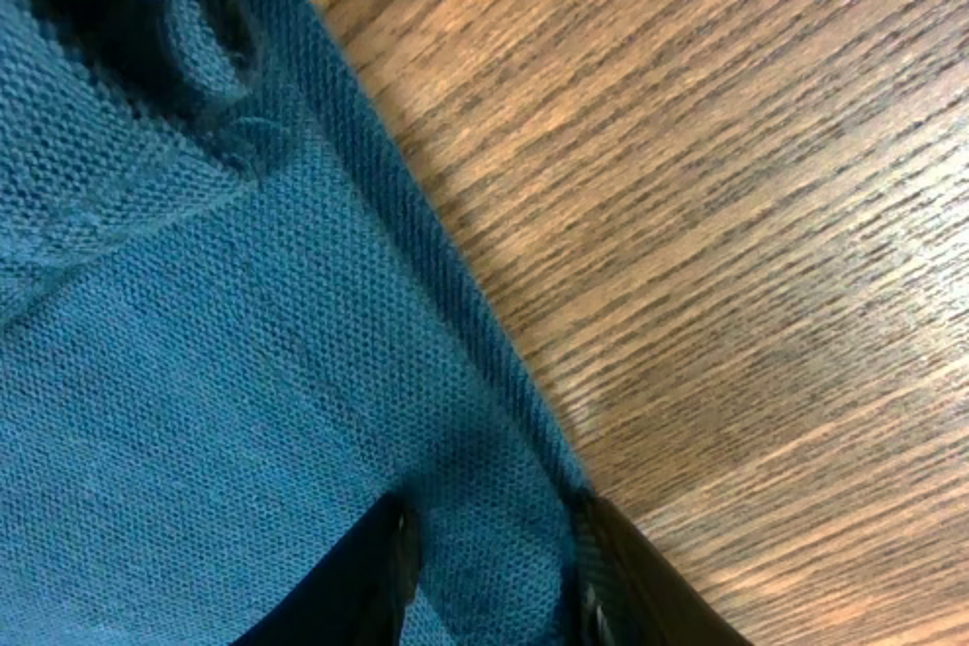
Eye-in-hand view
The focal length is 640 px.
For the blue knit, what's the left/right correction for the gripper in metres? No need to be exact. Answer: 0.04 left
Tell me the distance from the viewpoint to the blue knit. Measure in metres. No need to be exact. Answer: 0.09
